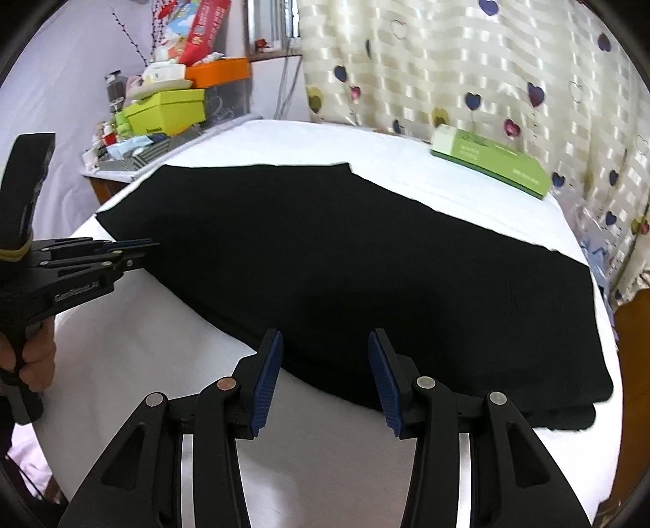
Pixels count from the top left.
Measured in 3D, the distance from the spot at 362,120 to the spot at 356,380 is sixty-one centimetres.
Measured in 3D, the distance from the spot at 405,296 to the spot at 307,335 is seven centimetres.
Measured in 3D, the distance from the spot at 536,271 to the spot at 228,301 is twenty-six centimetres.
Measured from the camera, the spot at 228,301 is sixteen centimetres away.
